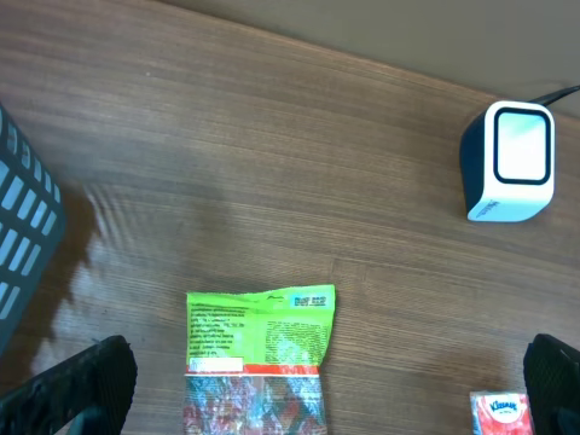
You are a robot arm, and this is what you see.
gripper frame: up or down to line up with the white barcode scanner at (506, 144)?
down
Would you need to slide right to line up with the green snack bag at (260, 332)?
no
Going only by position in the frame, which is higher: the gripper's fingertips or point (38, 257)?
point (38, 257)
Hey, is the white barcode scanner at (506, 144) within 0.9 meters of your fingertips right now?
yes
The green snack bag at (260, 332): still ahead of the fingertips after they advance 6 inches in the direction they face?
yes
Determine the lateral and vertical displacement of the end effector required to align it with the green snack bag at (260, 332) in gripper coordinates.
0.064 meters left and 0.182 meters down
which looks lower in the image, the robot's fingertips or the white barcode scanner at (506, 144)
the robot's fingertips
